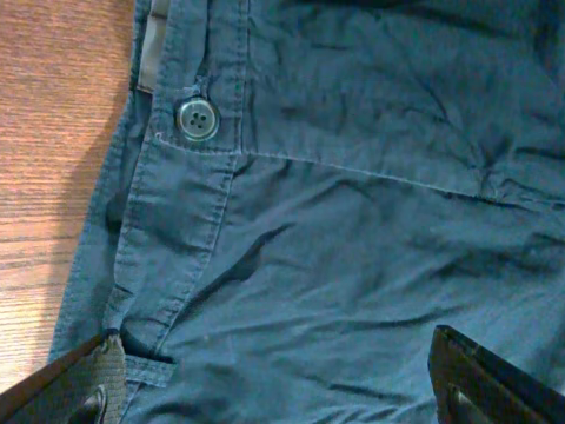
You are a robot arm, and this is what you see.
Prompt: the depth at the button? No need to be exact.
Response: ~173 millimeters

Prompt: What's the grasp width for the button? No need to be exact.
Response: ~18 millimeters

